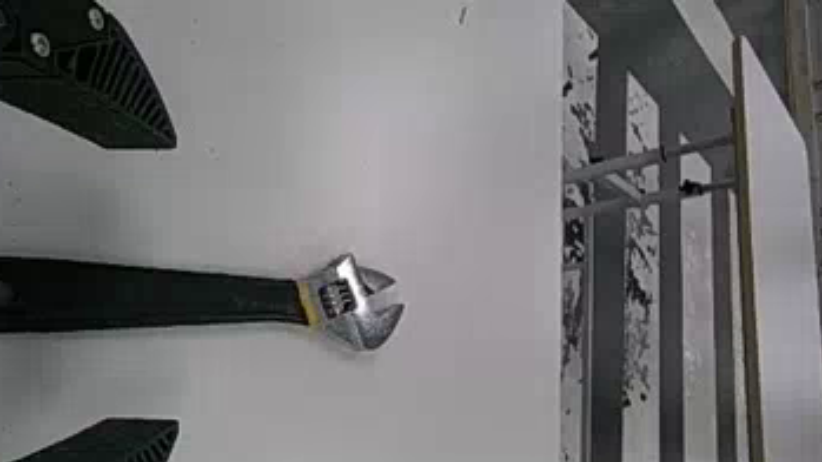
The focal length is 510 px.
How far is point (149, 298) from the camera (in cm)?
19.8
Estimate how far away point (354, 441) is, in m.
0.266
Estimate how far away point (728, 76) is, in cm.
386.2
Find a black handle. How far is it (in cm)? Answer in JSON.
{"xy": [15, 295], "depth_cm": 17.2}
